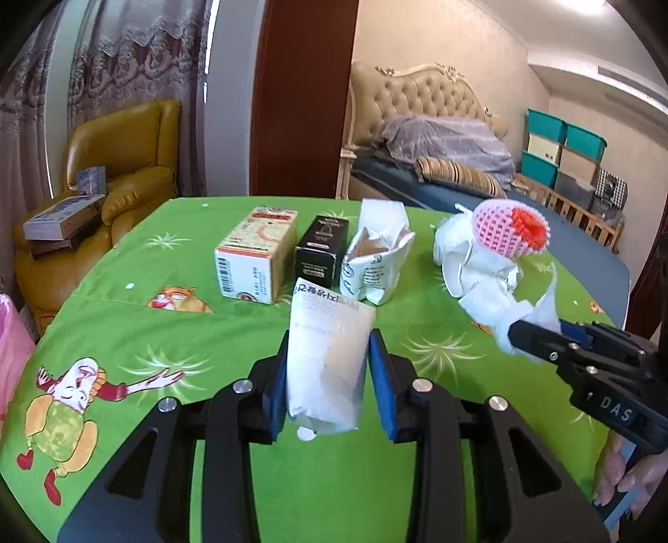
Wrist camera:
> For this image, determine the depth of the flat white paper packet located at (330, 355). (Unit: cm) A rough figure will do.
approximately 10 centimetres
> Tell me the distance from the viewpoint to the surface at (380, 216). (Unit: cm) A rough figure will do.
approximately 26 centimetres
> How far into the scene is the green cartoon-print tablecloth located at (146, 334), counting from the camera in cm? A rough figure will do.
approximately 17 centimetres
